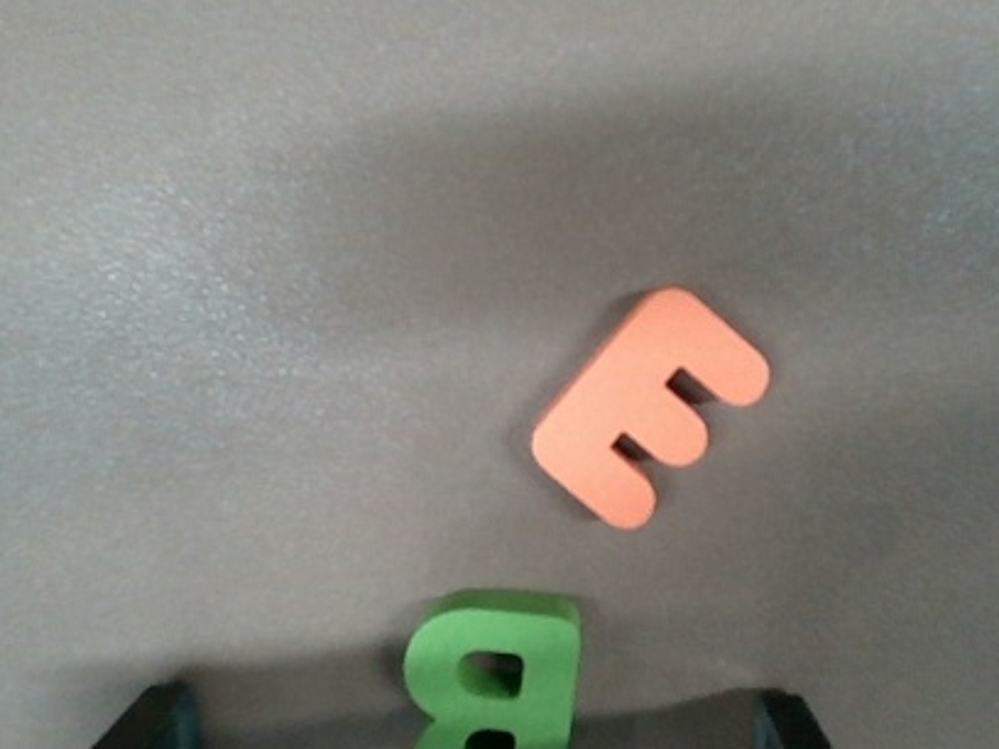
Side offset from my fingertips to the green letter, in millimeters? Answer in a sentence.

It comes to 4 mm to the right.

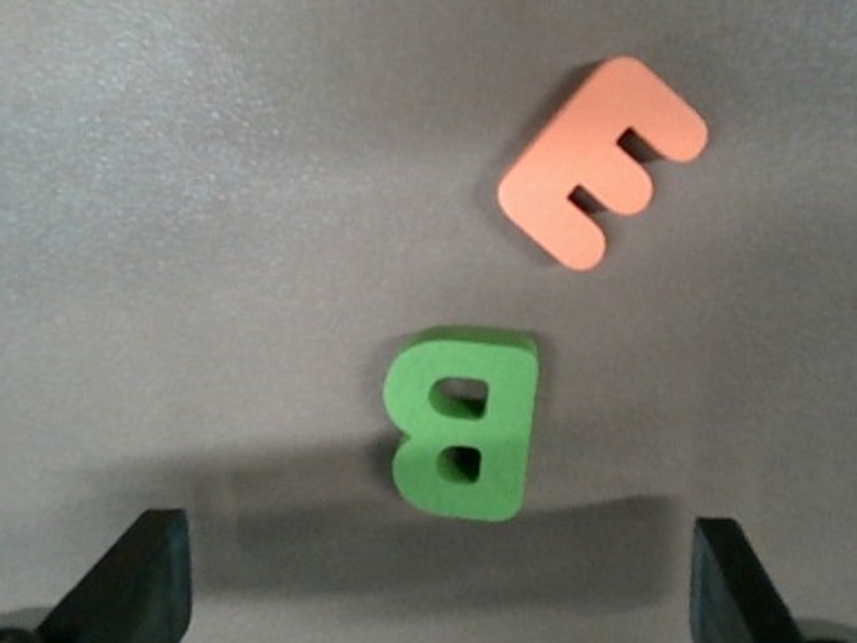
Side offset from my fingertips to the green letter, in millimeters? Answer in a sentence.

It comes to 4 mm to the right.

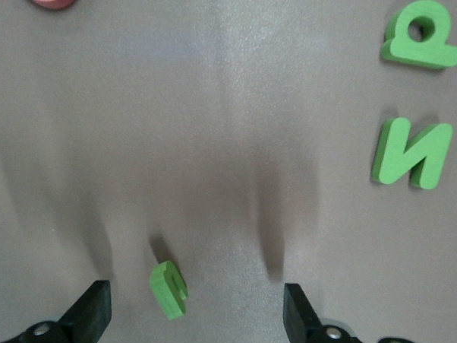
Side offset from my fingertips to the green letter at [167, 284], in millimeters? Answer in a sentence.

It comes to 13 mm to the left.

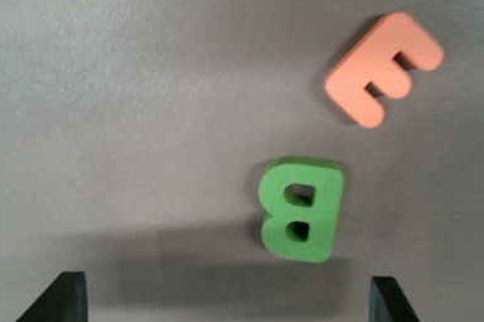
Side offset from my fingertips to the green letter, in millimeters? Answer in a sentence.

It comes to 24 mm to the right.

